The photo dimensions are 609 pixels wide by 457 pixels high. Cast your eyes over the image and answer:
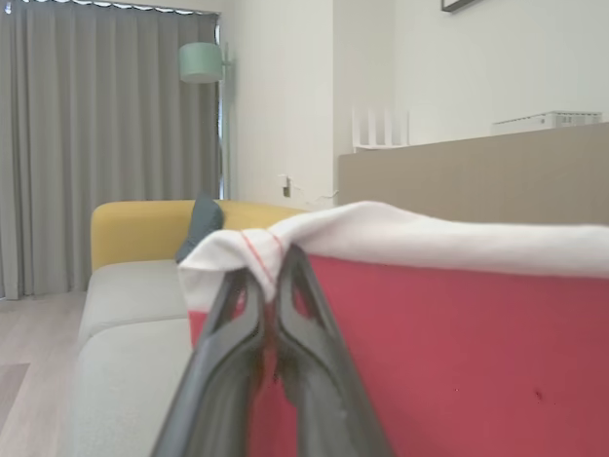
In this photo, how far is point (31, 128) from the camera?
3.14m

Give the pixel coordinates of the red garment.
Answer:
(568, 391)

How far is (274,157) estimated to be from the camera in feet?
8.32

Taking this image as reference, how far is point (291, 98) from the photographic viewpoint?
2.27m

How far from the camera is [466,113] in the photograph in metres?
1.59

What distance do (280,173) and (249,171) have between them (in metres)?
0.58

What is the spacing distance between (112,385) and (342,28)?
1.51m

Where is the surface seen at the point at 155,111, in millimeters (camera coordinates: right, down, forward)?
(-1121, -881, 3481)

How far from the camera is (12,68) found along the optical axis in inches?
120.64

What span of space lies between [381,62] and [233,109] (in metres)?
1.61

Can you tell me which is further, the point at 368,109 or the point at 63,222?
the point at 63,222

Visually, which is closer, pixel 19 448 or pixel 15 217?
pixel 19 448

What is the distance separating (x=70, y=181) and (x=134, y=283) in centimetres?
173.0

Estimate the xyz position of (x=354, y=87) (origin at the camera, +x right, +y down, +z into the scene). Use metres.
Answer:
(0.193, -0.558, 1.886)

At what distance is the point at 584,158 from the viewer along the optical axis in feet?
2.99

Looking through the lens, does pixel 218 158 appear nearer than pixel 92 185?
No

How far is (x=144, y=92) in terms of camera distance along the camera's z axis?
3.44m

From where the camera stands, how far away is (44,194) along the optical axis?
126.18 inches
